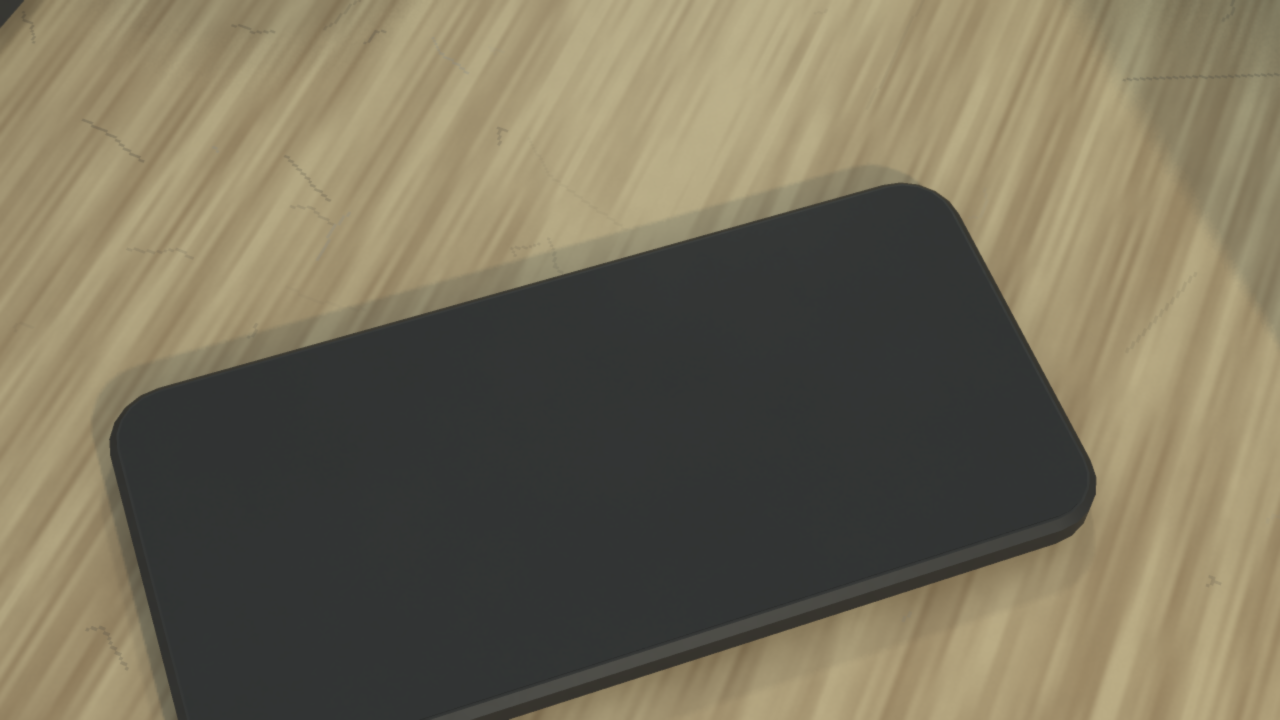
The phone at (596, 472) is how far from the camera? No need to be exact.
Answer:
approximately 364 mm
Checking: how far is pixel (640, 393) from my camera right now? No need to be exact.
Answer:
approximately 373 mm
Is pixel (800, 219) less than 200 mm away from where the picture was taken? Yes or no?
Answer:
no
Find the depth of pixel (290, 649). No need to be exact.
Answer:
approximately 346 mm
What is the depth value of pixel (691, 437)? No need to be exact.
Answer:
approximately 369 mm
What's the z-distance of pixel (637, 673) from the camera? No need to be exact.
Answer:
approximately 350 mm
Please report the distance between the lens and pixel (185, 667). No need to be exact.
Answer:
approximately 344 mm
